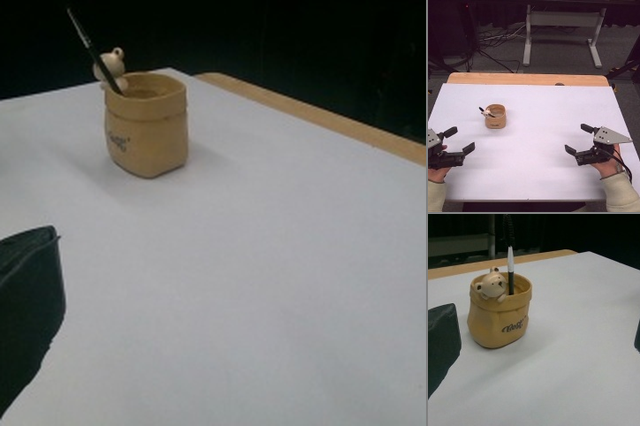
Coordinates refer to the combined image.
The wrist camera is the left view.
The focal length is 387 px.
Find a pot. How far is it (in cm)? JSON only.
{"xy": [146, 125], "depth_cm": 33.5}
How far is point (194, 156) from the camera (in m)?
0.40
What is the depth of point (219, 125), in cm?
47.4
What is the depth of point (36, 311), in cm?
7.6
